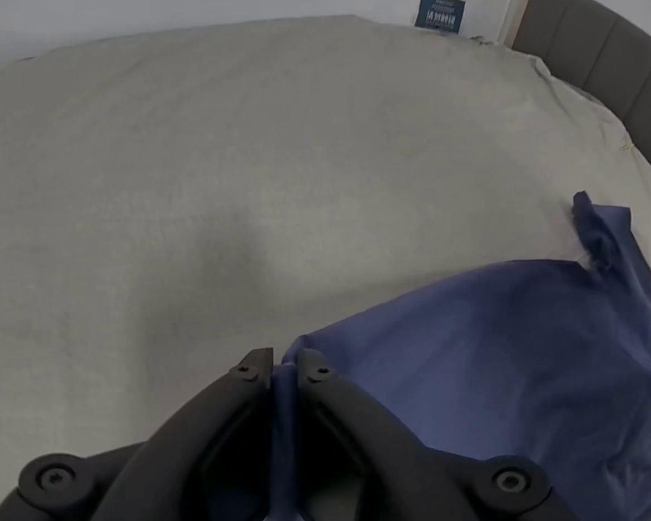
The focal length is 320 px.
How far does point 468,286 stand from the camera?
21.2 cm

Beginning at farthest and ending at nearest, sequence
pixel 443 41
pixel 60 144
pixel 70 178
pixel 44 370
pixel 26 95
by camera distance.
pixel 443 41, pixel 26 95, pixel 60 144, pixel 70 178, pixel 44 370

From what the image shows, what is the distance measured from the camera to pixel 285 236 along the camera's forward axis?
249 millimetres

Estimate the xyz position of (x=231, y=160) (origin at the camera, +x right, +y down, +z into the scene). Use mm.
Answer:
(-90, -96, 284)

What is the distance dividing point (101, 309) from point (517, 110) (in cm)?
66.7

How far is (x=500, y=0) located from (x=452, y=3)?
0.717 ft

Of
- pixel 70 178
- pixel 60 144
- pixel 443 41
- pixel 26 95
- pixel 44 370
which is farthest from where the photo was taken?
pixel 443 41

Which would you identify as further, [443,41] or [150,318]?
[443,41]

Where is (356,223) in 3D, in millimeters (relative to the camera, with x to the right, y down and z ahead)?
(26, -31, 268)

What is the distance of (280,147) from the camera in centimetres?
30.6

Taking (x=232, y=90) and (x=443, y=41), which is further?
(x=443, y=41)

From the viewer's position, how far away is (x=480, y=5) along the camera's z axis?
72.5cm

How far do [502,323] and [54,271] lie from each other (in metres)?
0.347

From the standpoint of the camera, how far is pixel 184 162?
0.893ft

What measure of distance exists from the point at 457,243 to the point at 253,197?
189 mm

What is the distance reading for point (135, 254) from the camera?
21.4 cm

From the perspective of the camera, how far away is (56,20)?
0.407 meters

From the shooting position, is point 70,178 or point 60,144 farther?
point 60,144

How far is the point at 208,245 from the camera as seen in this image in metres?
0.231

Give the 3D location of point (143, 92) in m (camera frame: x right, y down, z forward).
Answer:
(-0.245, -0.224, 0.335)

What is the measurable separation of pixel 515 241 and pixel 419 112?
0.726ft

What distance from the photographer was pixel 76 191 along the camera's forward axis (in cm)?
23.0

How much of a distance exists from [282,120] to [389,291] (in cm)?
22.8
